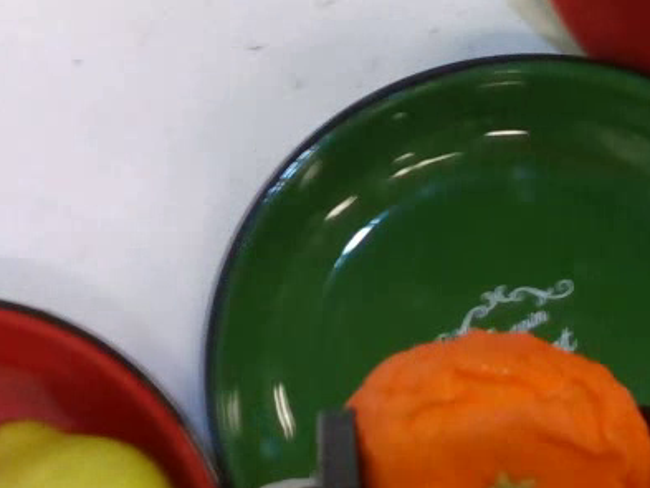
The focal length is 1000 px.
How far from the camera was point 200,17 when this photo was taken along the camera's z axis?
0.42 metres

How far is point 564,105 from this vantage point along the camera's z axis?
0.37 metres

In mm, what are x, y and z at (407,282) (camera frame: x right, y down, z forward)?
(32, 15, 383)

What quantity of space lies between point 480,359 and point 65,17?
0.32 metres

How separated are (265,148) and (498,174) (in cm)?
9.4

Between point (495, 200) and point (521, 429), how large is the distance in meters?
0.24

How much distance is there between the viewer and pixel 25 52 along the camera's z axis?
0.43 metres

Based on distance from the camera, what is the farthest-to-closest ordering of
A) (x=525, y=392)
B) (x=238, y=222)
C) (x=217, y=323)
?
(x=238, y=222)
(x=217, y=323)
(x=525, y=392)

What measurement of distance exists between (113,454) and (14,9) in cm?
20.8

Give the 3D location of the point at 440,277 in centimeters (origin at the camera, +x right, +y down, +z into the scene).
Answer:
(4.4, 1.3, 38.2)

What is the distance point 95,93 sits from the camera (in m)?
0.42

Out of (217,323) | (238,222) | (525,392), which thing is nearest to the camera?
(525,392)

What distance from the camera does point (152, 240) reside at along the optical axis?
0.41 m

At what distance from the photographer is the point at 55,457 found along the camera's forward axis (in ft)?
1.10

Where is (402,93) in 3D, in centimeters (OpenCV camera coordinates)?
(2.8, -5.5, 36.7)

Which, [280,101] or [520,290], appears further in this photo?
[280,101]

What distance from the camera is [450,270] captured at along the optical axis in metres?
0.38

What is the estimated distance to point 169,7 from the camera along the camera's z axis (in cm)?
42.6

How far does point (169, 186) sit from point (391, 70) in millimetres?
101

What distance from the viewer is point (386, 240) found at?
386 millimetres

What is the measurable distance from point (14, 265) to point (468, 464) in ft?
0.98

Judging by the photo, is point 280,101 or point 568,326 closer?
point 568,326

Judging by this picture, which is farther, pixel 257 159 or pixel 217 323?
pixel 257 159
